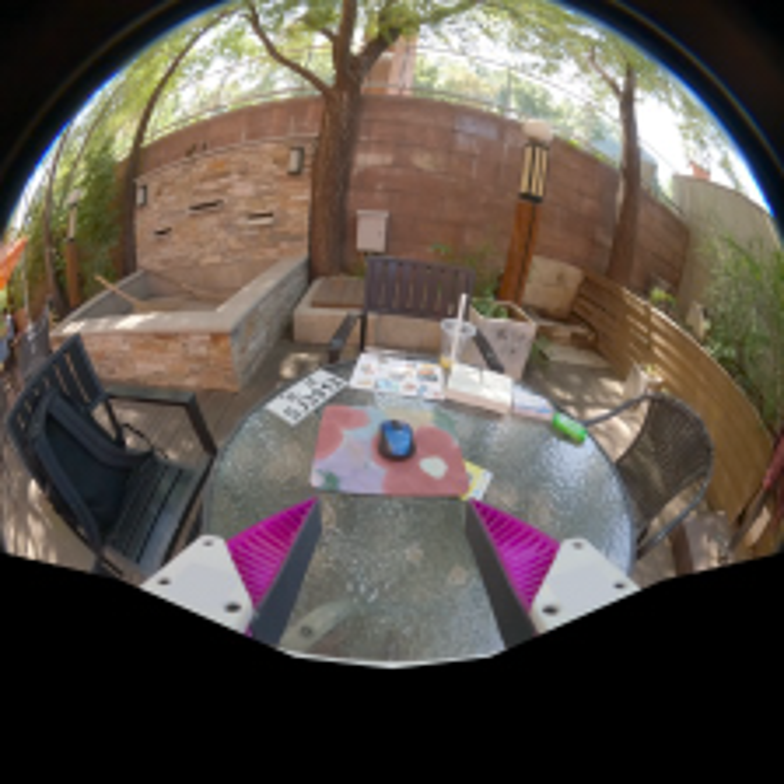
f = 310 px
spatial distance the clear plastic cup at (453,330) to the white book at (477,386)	15.0 cm
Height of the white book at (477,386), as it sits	3.4 cm
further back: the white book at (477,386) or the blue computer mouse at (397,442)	The white book
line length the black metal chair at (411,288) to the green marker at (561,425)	92.9 cm
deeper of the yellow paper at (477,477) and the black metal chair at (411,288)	The black metal chair
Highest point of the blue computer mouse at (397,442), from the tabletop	3.2 cm
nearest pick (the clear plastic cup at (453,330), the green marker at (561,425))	The green marker
